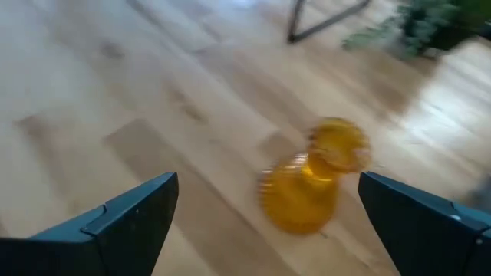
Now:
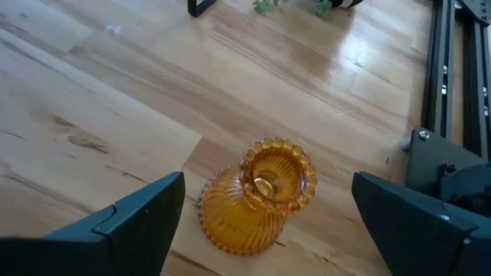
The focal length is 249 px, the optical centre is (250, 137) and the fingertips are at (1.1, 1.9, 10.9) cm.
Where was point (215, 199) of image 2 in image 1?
[273, 175]
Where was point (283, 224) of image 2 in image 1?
[330, 215]
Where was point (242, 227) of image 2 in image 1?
[292, 201]
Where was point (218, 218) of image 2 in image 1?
[273, 190]
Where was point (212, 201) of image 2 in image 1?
[271, 176]
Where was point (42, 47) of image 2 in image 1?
[180, 45]
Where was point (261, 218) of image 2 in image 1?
[313, 194]
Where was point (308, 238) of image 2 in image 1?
[351, 240]
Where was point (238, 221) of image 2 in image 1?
[289, 195]
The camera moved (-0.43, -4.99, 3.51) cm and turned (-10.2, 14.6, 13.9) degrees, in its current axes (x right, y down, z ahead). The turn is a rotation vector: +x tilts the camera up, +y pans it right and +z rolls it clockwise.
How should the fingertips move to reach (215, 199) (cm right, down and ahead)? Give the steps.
Same point in image 1: (273, 175)
Lens distortion: small
Corrected for the turn = (273, 175) rotated by (10.2, -14.6, -13.9) degrees = (213, 132)
Shift in y = 132 − 199 = -67 px
Pixels from centre = 132 − 137 = -5 px
Depth = (focal length × move down − pixels from centre × move ahead) ÷ shift = (249 × (-4.99) − (-5) × 3.51) ÷ (-67) = (-1242.51 − (-17.55)) ÷ (-67) = -1224.96 ÷ (-67) = 18.3 cm
Right of the camera = (x − centre x) × depth ÷ focal length = (215 − 250) × 18.3 ÷ 249 = -2.6 cm
Down from the camera = (y − centre y) × depth ÷ focal length = (199 − 137) × 18.3 ÷ 249 = 4.6 cm
Offset = (right, down, depth) − fingertips = (-2.6, 4.6, 18.3) − (1.1, 1.9, 10.9) = (-3.7, 2.7, 7.4) cm
Would closing now pinch that exact spot? no
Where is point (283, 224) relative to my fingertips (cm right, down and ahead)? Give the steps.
Same point in image 1: (330, 215)
Lens distortion: small
Corrected for the turn = (330, 215) rotated by (10.2, -14.6, -13.9) degrees = (273, 154)
Shift in y = 154 − 224 = -70 px
Pixels from centre = 154 − 137 = 17 px
Depth = (focal length × move down − pixels from centre × move ahead) ÷ shift = (249 × (-4.99) − 17 × 3.51) ÷ (-70) = (-1242.51 − 59.67) ÷ (-70) = -1302.18 ÷ (-70) = 18.6 cm
Right of the camera = (x − centre x) × depth ÷ focal length = (283 − 250) × 18.6 ÷ 249 = 2.5 cm
Down from the camera = (y − centre y) × depth ÷ focal length = (224 − 137) × 18.6 ÷ 249 = 6.5 cm
Offset = (right, down, depth) − fingertips = (2.5, 6.5, 18.6) − (1.1, 1.9, 10.9) = (1.4, 4.6, 7.7) cm
Would closing now pinch that exact spot? no
